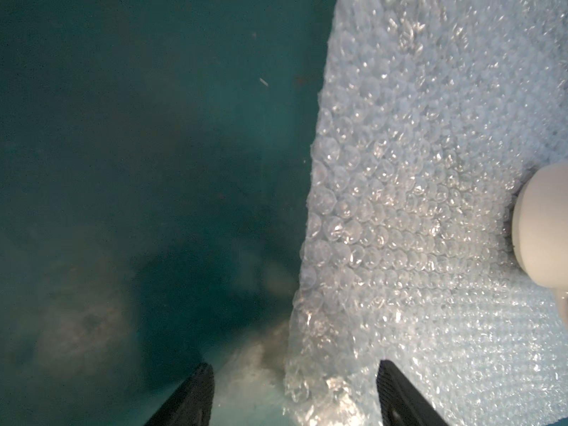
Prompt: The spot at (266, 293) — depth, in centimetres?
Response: About 10.2cm

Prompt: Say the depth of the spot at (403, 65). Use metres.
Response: About 0.105m

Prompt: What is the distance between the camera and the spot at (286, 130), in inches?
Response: About 3.8in

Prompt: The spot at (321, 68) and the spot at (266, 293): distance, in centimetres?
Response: About 8.9cm

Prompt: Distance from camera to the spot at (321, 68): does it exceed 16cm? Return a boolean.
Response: False

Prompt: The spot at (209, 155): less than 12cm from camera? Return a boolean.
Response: True

